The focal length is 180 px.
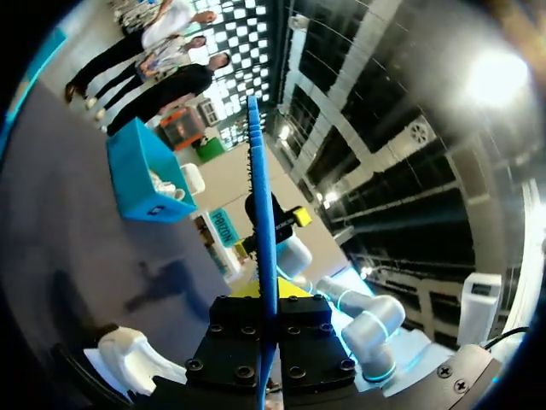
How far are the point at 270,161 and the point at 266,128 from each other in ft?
18.661

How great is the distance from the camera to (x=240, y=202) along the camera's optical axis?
2507mm

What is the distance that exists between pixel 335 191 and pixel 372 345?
277.92 inches

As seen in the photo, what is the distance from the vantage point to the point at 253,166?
0.263ft

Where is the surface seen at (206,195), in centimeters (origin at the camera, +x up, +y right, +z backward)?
(20.7, -95.3, -254.3)

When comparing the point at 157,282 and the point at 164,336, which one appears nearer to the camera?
the point at 164,336

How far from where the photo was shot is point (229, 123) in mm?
6677

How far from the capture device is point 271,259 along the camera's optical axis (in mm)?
77

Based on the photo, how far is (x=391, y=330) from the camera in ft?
1.067

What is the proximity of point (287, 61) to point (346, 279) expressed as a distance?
24.304 ft

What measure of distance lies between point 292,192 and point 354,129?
398.4 cm

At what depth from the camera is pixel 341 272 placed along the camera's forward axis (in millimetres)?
2007

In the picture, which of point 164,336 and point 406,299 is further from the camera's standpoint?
point 406,299

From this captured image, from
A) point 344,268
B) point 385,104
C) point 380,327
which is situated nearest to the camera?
point 380,327

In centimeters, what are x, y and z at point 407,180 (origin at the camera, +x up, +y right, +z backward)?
(81.1, 386.4, -402.4)

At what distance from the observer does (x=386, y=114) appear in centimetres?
365.1

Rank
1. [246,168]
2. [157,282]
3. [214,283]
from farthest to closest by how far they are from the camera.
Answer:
[246,168]
[214,283]
[157,282]

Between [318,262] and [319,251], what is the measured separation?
0.475 feet

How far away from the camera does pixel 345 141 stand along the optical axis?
5.355 metres

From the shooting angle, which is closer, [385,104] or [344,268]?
[344,268]

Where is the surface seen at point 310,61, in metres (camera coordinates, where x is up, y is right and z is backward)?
(5.057, 1.350, -4.519)

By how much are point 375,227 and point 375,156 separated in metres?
2.669

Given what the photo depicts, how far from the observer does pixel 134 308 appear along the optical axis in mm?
255
